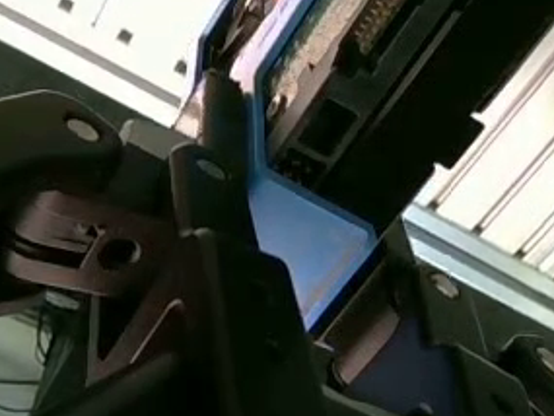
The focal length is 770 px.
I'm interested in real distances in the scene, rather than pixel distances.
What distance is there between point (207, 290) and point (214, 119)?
5.9cm

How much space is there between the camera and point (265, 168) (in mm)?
135

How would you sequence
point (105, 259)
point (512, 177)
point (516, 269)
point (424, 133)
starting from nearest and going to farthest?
point (105, 259) < point (424, 133) < point (512, 177) < point (516, 269)

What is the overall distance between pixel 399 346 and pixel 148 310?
0.133 feet

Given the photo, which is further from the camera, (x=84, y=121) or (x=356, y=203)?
(x=356, y=203)

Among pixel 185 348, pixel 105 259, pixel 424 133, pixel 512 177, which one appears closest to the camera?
pixel 185 348

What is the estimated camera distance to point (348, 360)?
0.129 metres

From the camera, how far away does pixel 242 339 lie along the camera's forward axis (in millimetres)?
83

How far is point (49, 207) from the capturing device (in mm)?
102

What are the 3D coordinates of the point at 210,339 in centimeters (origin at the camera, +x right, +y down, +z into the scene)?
(-0.7, 1.4, 8.2)

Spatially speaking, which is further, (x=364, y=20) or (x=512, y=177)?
(x=512, y=177)

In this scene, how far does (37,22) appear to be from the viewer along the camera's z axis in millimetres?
469

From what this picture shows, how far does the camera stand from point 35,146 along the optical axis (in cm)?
10.0

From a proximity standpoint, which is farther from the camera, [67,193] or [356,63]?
[356,63]

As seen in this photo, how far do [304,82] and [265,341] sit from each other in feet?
0.217

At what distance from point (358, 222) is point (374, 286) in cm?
1.2

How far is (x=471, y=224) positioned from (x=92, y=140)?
0.473 m

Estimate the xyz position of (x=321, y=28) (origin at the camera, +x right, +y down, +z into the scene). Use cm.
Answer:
(0.8, -3.3, 14.2)

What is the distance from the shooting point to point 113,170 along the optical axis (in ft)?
0.361

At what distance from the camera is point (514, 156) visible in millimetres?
525

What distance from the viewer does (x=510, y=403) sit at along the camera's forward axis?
99 mm

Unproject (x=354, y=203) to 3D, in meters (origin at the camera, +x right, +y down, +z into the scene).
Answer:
(0.014, -0.001, 0.138)

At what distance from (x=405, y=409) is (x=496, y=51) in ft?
0.191
